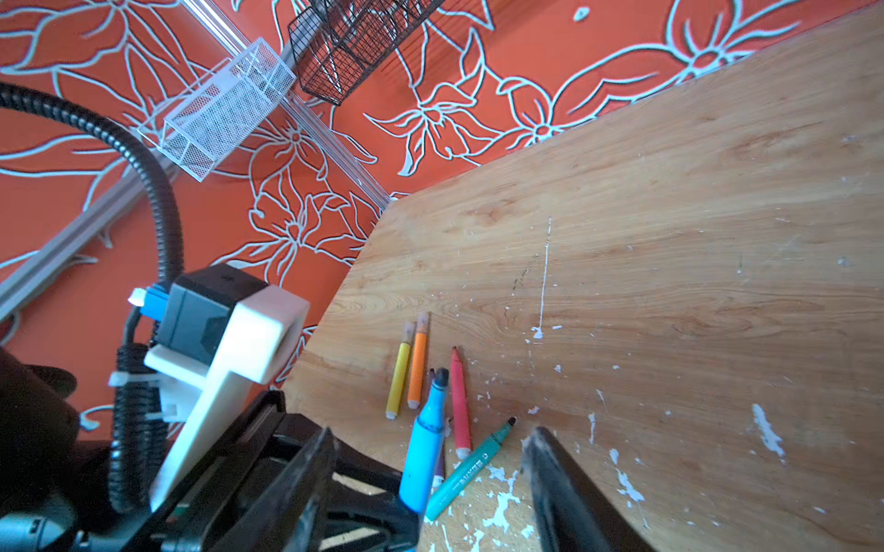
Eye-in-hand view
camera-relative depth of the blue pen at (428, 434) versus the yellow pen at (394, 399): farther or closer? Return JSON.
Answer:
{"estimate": "closer"}
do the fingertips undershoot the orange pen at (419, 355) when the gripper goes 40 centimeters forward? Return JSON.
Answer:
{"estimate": false}
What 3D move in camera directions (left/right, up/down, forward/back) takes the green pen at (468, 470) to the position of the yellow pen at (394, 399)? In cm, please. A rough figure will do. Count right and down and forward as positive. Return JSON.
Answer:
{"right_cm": -8, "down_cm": -1, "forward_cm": 12}
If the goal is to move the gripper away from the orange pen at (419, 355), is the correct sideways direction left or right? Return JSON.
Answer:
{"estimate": "right"}
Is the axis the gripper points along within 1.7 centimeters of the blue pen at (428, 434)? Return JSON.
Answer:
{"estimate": false}
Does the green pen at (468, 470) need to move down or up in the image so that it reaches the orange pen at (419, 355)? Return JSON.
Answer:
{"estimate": "up"}
